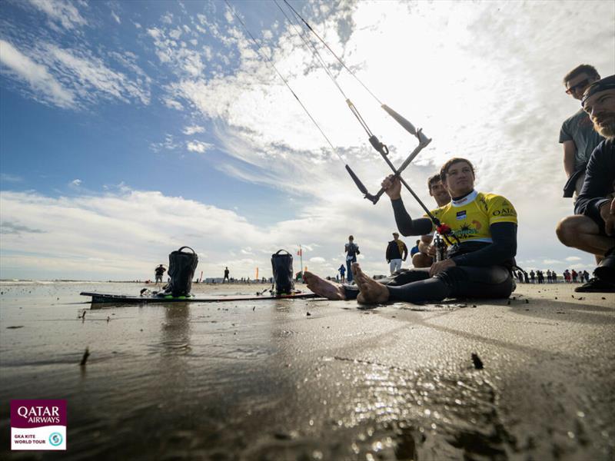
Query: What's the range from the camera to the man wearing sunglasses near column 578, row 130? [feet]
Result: ~6.3 feet
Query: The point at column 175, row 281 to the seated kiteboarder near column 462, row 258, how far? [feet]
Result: ~6.4 feet
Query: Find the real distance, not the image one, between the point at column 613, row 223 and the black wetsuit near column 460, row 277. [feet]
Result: ~2.1 feet
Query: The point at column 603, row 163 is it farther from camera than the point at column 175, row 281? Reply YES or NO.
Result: NO
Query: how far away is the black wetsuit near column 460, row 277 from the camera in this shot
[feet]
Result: ~5.3 feet
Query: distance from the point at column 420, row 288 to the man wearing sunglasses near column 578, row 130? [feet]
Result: ~4.4 feet
